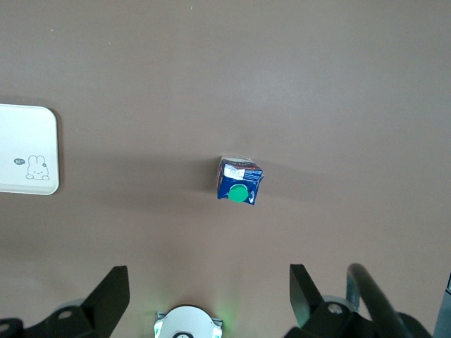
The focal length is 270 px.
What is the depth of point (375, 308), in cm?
10.8
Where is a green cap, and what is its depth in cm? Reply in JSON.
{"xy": [238, 193], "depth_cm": 46.8}
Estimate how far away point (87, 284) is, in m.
0.743
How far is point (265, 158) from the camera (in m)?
0.664
